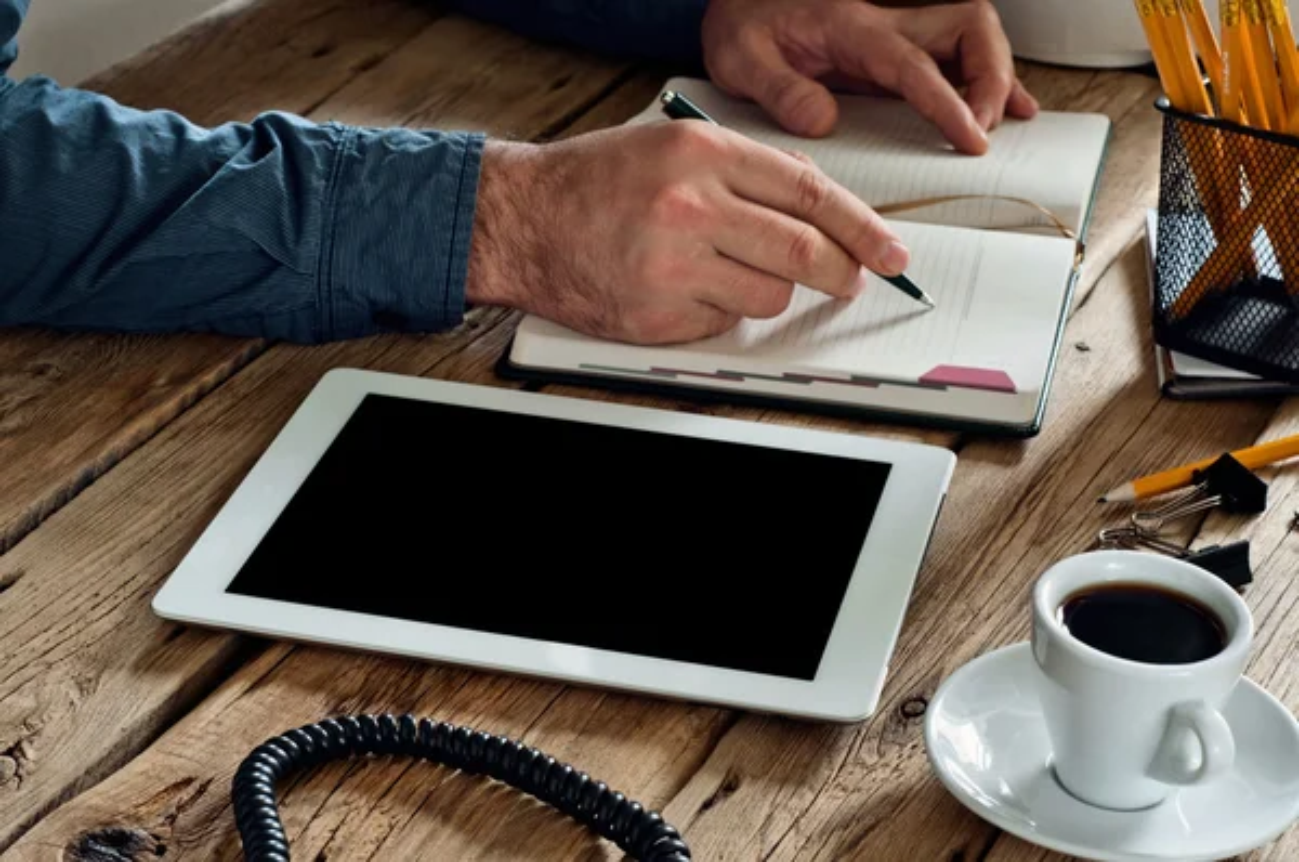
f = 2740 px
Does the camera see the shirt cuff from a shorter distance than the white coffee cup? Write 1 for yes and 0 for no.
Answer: 0
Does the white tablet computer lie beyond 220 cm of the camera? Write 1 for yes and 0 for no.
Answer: 0
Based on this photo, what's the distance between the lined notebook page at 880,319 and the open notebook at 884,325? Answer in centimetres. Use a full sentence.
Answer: Between the lined notebook page at 880,319 and the open notebook at 884,325, the distance is 0.5 cm.
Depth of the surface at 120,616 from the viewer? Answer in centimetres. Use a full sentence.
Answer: As far as I can tell, the surface at 120,616 is 87.1 cm from the camera.
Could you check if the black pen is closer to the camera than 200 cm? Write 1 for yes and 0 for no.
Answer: 1
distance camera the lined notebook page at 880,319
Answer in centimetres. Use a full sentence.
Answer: The camera sees the lined notebook page at 880,319 at a depth of 98.4 cm.
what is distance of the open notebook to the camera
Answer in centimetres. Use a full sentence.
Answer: Seen from the camera, the open notebook lies at a depth of 98.0 cm.
